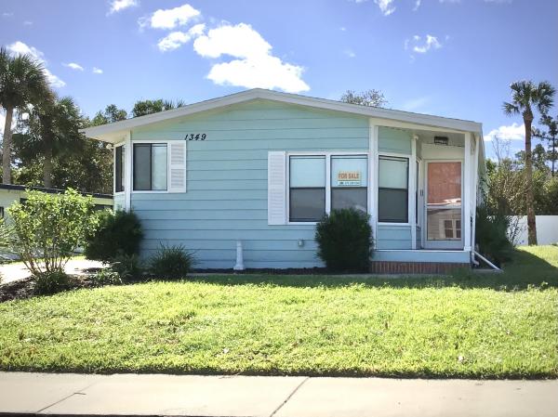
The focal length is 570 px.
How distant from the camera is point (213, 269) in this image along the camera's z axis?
12781 mm

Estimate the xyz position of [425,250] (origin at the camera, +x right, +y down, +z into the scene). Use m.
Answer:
(3.14, 0.90, 12.23)

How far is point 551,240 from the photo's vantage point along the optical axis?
29.2m

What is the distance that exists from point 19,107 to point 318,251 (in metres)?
19.6

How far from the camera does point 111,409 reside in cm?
504

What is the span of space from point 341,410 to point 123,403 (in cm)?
197

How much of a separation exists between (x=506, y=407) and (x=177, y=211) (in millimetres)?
9506

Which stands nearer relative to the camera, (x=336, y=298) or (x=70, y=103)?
(x=336, y=298)

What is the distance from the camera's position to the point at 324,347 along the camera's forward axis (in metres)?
6.25

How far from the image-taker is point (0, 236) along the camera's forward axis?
10320 millimetres

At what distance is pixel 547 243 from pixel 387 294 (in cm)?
2344

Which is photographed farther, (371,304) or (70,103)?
(70,103)

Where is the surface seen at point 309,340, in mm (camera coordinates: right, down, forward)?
(343, 1498, 6473)

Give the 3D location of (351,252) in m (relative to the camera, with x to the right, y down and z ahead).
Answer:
(1.47, 0.89, 11.65)

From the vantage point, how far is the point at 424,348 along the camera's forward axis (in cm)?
607

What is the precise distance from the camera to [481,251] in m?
14.0

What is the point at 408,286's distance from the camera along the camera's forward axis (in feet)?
30.9

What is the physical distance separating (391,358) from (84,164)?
34188 millimetres

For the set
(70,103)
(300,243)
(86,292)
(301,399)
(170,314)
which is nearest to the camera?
(301,399)

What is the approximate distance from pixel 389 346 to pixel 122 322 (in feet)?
11.6

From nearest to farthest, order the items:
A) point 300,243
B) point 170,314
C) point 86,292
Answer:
point 170,314
point 86,292
point 300,243

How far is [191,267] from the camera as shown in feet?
40.2

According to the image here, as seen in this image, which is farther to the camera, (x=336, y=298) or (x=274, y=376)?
(x=336, y=298)
